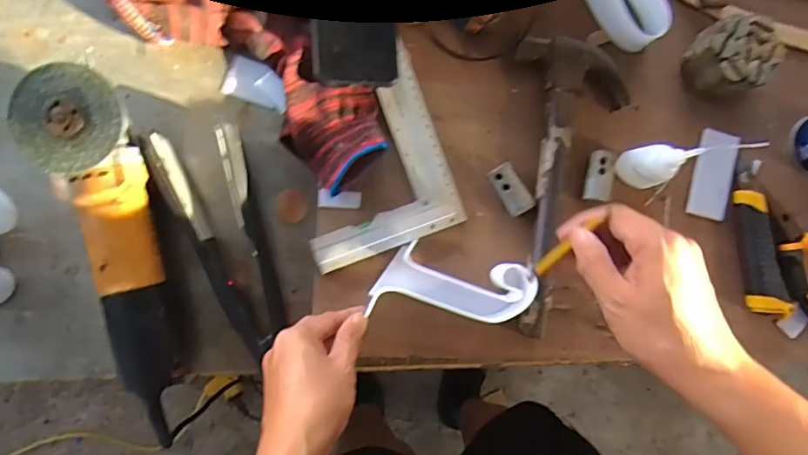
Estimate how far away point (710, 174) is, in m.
0.540
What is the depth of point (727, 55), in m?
0.504
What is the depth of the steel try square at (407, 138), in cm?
50.5
